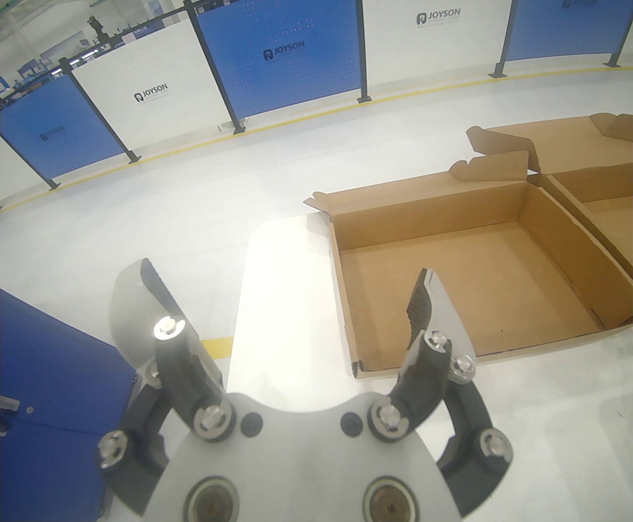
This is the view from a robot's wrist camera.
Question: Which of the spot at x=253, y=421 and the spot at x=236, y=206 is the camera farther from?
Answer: The spot at x=236, y=206

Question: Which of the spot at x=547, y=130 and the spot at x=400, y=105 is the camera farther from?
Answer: The spot at x=400, y=105

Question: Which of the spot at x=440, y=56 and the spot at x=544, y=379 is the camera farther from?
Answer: The spot at x=440, y=56

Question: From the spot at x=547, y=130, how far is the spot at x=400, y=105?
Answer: Roughly 239 centimeters

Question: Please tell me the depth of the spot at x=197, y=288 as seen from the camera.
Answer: Roughly 141 centimeters

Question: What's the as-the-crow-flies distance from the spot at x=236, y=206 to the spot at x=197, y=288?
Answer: Roughly 74 centimeters

